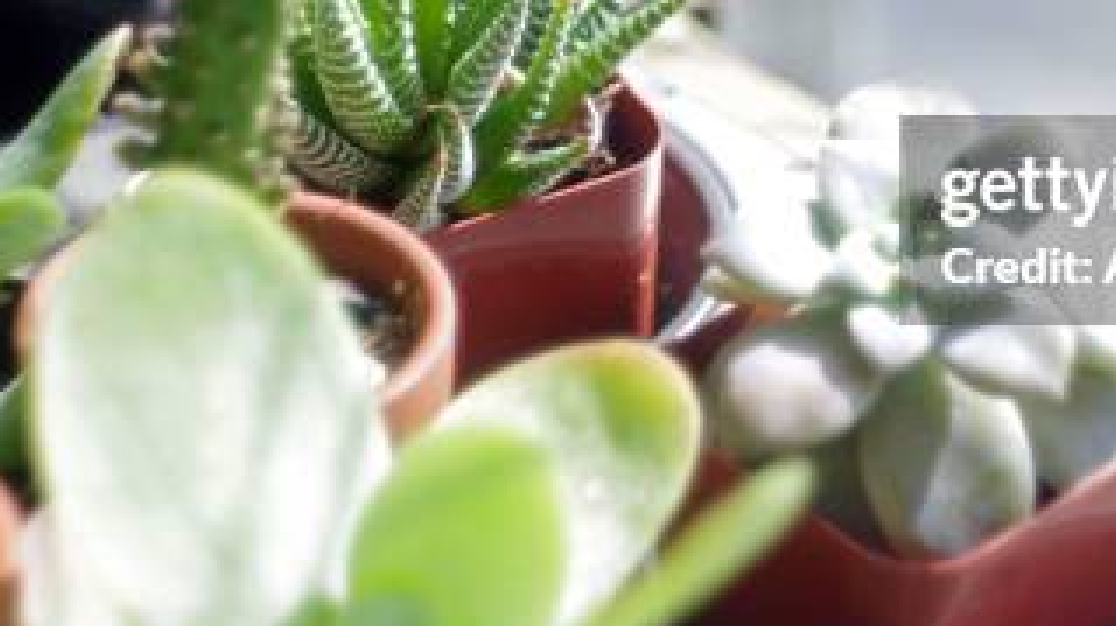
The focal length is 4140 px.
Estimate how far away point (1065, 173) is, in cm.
55.0
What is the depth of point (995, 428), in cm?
51.9
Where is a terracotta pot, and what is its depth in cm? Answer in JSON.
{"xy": [362, 267], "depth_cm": 54.2}
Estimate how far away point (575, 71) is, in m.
0.578
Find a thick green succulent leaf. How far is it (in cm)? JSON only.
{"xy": [169, 470], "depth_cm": 45.7}
